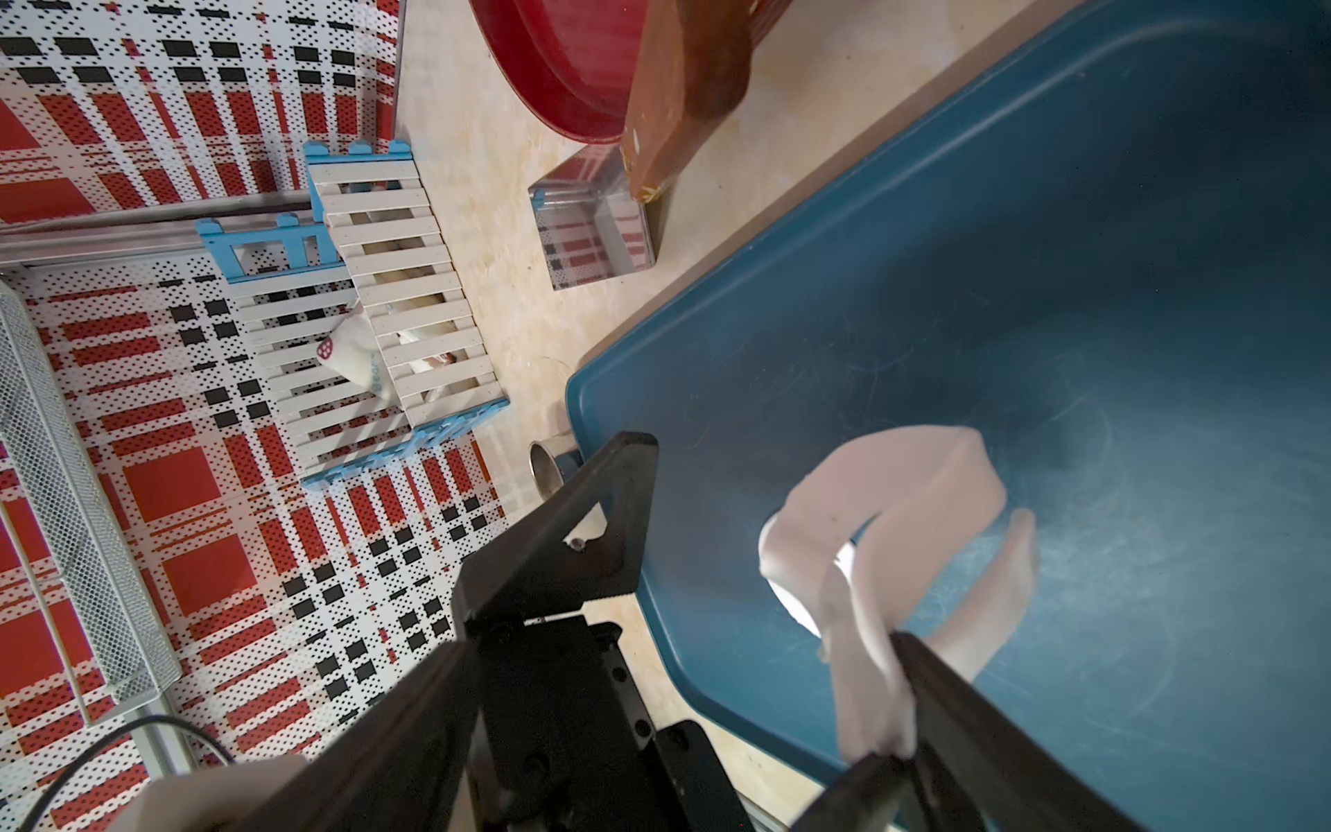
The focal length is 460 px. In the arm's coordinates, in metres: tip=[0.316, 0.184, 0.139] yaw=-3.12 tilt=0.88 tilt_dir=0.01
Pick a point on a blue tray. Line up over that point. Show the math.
Blue tray: pixel (1060, 272)
Where the gripper would land: (786, 582)
Error right in the picture ≈ 0.016 m
Error up in the picture ≈ 0.064 m
Picture right, in the arm's axes = (cos(yaw), sin(yaw)) = (cos(-3.12), sin(-3.12)) = (-1.000, -0.022)
Picture up, in the arm's axes = (-sin(yaw), cos(yaw)) = (0.022, -1.000)
Move = error right × picture right + error up × picture up = 0.016 × (-1.000, -0.022) + 0.064 × (0.022, -1.000) = (-0.015, -0.064) m
Target = tip + move = (0.316, 0.184) + (-0.015, -0.064) = (0.301, 0.120) m
Distance to move = √((-0.015)² + (-0.064)²) = 0.066 m
Lined up to begin with (within 0.02 m)? 0.066 ≥ 0.02, so no
